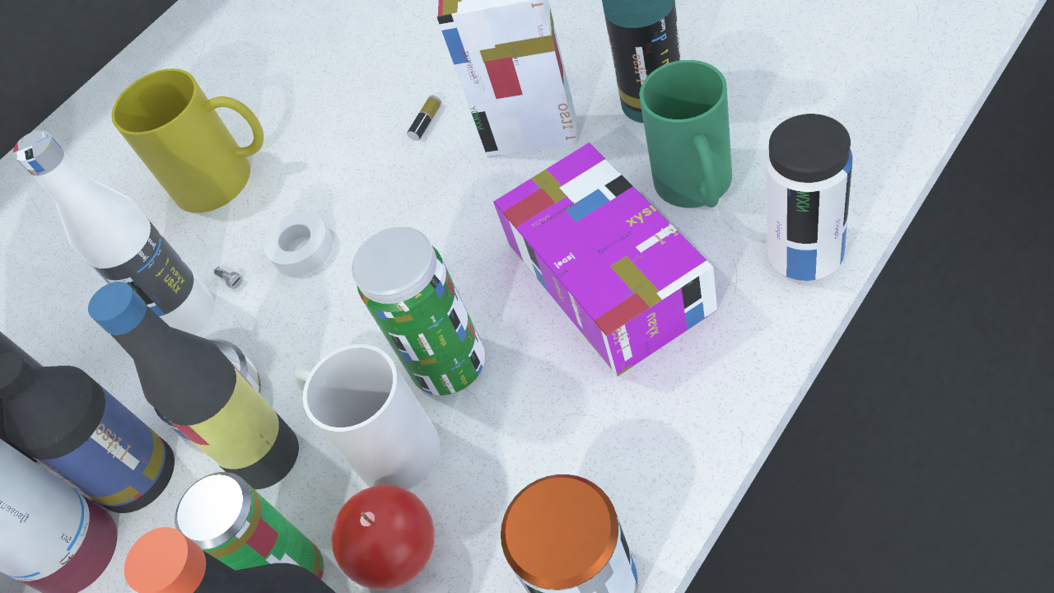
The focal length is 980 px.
Q: What's the camera depth reading for the battery at [424, 118] in centimetres? Roughly is fine.
A: 98
Q: Depth of the mug at [188, 141] minus depth of the jar at [808, 195] in centimetres? Roughly is fine.
A: 21
Q: How far are the bolt at [229, 277] and the jar at [808, 195] from each other in centimetres? Roughly is fine.
A: 52
Q: distance from camera to the surface at [72, 403] in centimetres? Roughly is fine.
A: 71
Q: what depth is the surface at [15, 539] at
In centimetres, please. Roughly is fine.
A: 70
Q: Would you say the bolt at [229, 277] lies more than 50 cm from where the camera is? Answer yes or no.
A: Yes
Q: How far do you reckon the surface at [759, 247] is from the mug at [188, 141] in centimetres? Roughly is fine.
A: 53
